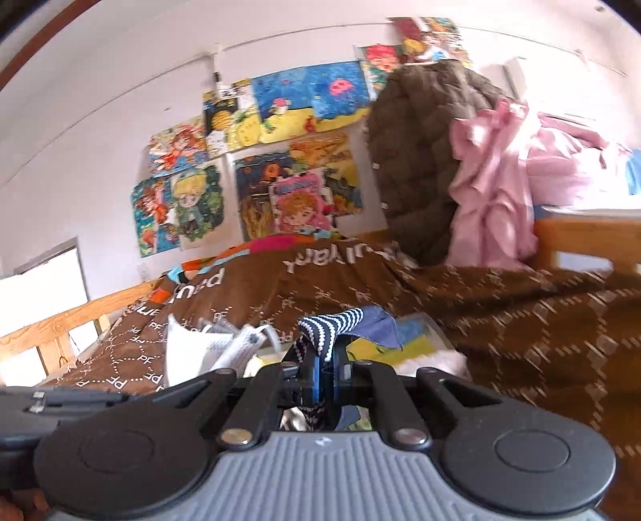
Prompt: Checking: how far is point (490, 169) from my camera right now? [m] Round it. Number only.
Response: 0.49

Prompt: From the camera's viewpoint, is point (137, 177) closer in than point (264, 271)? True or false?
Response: False

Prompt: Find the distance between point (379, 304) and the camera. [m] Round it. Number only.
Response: 0.64

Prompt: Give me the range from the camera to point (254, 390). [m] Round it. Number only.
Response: 0.08

